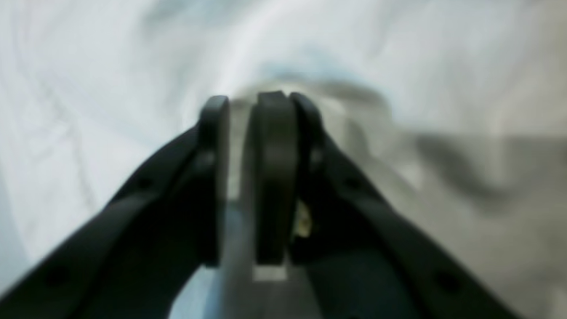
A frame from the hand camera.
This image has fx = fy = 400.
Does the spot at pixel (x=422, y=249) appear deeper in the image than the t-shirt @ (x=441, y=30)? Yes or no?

no

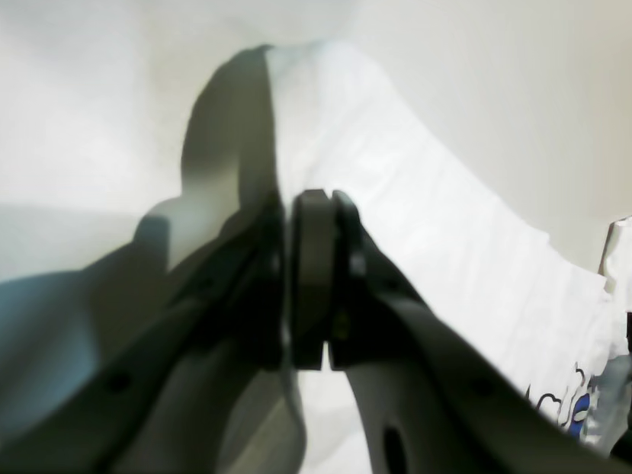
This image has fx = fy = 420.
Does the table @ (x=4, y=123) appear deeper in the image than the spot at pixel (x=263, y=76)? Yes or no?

no

